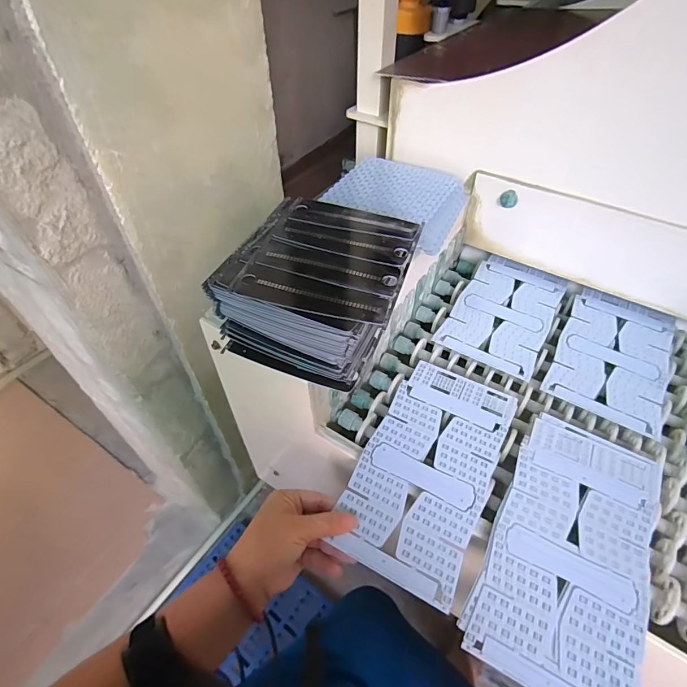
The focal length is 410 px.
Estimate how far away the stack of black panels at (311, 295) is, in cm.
42.8
